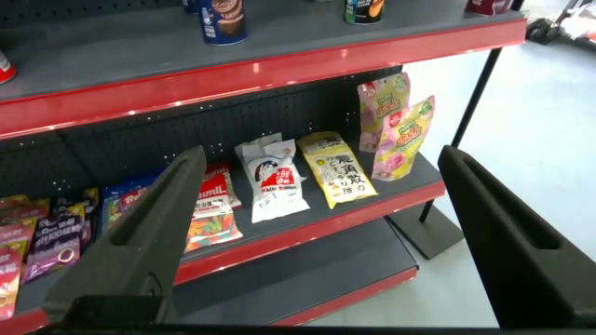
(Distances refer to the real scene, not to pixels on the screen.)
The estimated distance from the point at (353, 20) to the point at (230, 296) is 944 mm.
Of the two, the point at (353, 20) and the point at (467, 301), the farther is the point at (467, 301).
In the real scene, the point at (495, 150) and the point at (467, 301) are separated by 1116 mm, point to point.
